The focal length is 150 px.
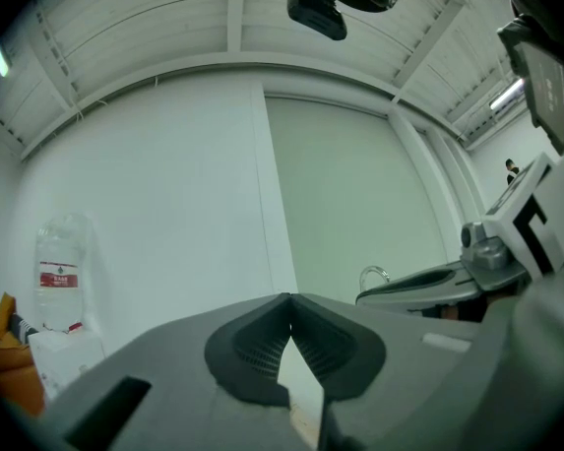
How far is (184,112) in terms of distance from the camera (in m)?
0.74

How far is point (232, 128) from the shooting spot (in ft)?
2.47

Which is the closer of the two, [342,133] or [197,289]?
[197,289]

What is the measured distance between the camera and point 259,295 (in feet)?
1.73

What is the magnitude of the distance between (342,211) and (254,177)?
571 mm

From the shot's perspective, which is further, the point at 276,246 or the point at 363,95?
the point at 363,95

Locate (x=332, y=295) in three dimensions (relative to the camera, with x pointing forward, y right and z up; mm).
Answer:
(722, 263, -376)

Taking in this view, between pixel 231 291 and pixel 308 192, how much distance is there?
26.94 inches

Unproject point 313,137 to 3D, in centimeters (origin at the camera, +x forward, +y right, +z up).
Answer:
(106.2, 24.5, 70.4)

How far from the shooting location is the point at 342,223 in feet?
2.85

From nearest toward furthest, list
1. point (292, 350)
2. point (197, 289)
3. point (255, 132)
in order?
point (292, 350) → point (197, 289) → point (255, 132)

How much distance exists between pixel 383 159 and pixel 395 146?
0.44 m

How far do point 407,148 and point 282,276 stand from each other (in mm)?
2025

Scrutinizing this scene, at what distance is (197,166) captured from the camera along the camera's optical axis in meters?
0.65

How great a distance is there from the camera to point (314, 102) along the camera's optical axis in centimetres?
124.5

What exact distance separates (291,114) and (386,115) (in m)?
1.46

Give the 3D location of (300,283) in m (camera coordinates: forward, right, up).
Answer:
(0.725, 0.093, -0.294)

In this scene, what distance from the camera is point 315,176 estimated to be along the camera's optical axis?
940 millimetres

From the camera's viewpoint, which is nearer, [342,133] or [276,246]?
[276,246]

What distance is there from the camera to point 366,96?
4.004 ft

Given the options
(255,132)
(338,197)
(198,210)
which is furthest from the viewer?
(338,197)

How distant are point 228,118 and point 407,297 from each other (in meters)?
1.08

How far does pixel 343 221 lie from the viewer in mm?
875
